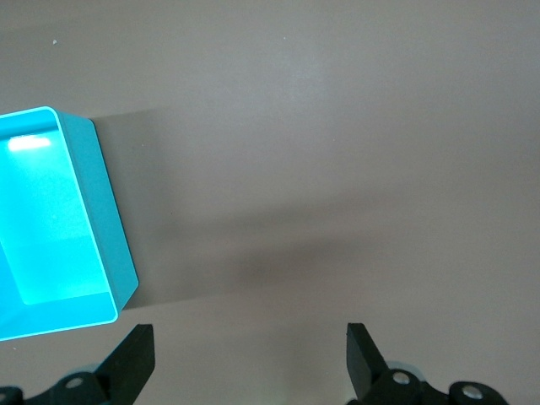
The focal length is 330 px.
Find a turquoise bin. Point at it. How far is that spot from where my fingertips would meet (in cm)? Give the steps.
Where the fingertips would meet: pixel (252, 329), depth ≈ 16.4 cm
Turquoise bin: pixel (68, 276), depth ≈ 58.5 cm
Forward = object depth − fingertip depth = 58.5 − 16.4 = 42.1 cm
Right of the fingertips ≈ -35.7 cm
Down from the fingertips ≈ 6.4 cm
Total distance = √(forward² + right² + down²) = √(42.1² + (-35.7)² + 6.4²) = 55.6 cm
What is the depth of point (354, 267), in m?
0.574
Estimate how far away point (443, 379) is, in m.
0.621
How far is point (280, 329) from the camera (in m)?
0.603
